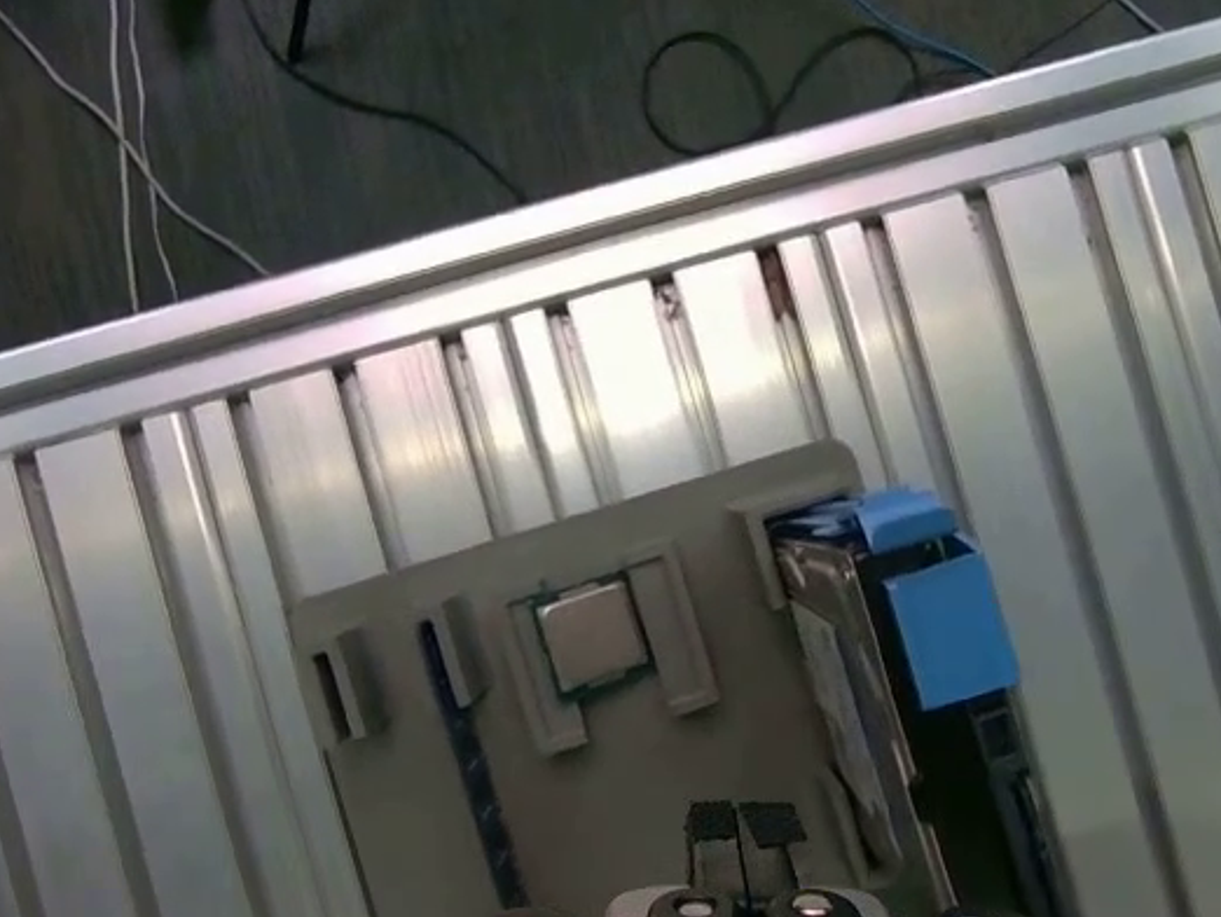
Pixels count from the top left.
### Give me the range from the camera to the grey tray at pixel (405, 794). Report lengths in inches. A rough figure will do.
13 inches

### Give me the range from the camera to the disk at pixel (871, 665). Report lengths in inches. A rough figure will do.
7 inches

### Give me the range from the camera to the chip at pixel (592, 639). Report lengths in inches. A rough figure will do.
12 inches

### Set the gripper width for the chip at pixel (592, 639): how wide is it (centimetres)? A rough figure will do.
3 centimetres

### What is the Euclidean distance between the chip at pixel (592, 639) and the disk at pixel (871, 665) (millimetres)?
145 millimetres

